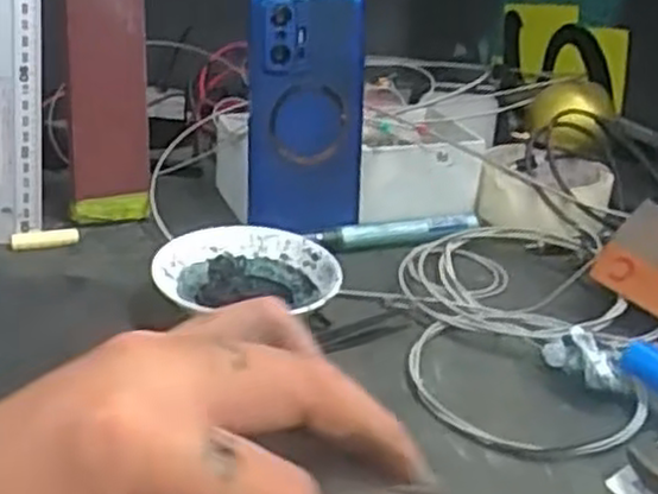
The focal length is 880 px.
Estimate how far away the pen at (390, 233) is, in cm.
58.6
